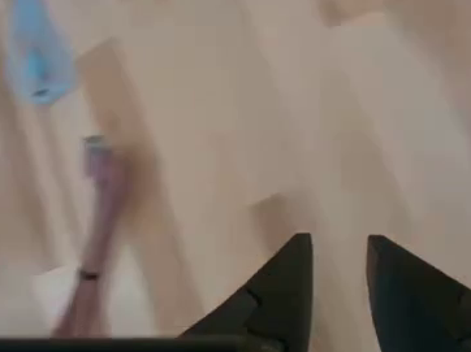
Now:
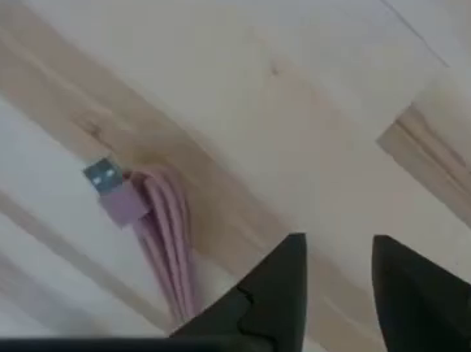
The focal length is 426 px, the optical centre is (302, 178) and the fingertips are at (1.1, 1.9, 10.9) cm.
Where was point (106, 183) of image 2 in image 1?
[92, 149]
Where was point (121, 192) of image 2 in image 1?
[95, 156]
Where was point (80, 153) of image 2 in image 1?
[97, 128]
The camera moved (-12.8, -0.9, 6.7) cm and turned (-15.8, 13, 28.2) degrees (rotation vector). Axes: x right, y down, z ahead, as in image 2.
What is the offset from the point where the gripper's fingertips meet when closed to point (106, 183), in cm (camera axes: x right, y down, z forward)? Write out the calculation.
Match in image 1: (92, 149)
Lens distortion: small
Corrected for the turn = (92, 149) rotated by (15.8, -13, -28.2) degrees = (-67, 168)
Shift in x = -67 - 106 = -173 px
Pixels from centre = -67 - 302 = -369 px
Depth = (focal length * move right - pixels from centre * move ahead) / shift = (426 * (-12.8) - (-369) * 6.7) / (-173) = (-5452.8 - (-2472.3)) / (-173) = -2980.5 / (-173) = 17.2 cm
Right of the camera = (x - centre x) * depth / focal length = (106 - 302) * 17.2 / 426 = -7.9 cm
Down from the camera = (y - centre y) * depth / focal length = (183 - 178) * 17.2 / 426 = 0.2 cm
Offset = (right, down, depth) - fingertips = (-7.9, 0.2, 17.2) - (1.1, 1.9, 10.9) = (-9.0, -1.7, 6.3) cm
Would closing now pinch that exact spot? no
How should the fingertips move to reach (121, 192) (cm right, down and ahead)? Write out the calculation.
Match in image 1: (95, 156)
Lens distortion: small
Corrected for the turn = (95, 156) rotated by (15.8, -13, -28.2) degrees = (-58, 173)
Shift in x = -58 - 121 = -179 px
Pixels from centre = -58 - 302 = -360 px
Depth = (focal length * move right - pixels from centre * move ahead) / shift = (426 * (-12.8) - (-360) * 6.7) / (-179) = (-5452.8 - (-2412)) / (-179) = -3040.8 / (-179) = 17.0 cm
Right of the camera = (x - centre x) * depth / focal length = (121 - 302) * 17.0 / 426 = -7.2 cm
Down from the camera = (y - centre y) * depth / focal length = (192 - 178) * 17.0 / 426 = 0.6 cm
Offset = (right, down, depth) - fingertips = (-7.2, 0.6, 17.0) - (1.1, 1.9, 10.9) = (-8.3, -1.3, 6.1) cm
Would closing now pinch that exact spot? no
